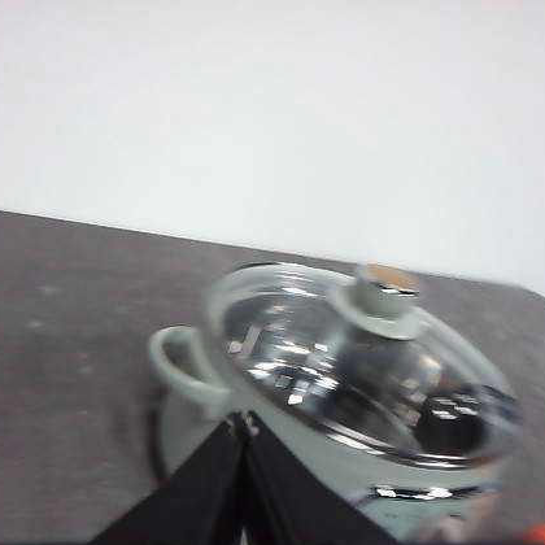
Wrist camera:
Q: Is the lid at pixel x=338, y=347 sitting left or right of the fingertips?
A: Hmm, right.
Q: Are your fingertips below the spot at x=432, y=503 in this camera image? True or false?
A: False.
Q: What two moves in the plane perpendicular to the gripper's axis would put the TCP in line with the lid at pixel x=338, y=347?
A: Shift 7.3 centimetres to the right and 10.8 centimetres down.
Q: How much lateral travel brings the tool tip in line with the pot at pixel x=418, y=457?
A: I'd say 9.9 centimetres to the right.
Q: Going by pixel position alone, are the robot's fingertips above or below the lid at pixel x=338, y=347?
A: The robot's fingertips appear below the lid at pixel x=338, y=347 in the photo.
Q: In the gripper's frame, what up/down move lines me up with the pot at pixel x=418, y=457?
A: The up/down move of the end effector in its own frame that lines it up with the pot at pixel x=418, y=457 is 12.0 centimetres down.
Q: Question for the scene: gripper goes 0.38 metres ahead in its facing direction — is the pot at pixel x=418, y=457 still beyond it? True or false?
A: False.
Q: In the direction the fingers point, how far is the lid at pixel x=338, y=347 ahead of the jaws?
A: About 29.2 centimetres, forward only.
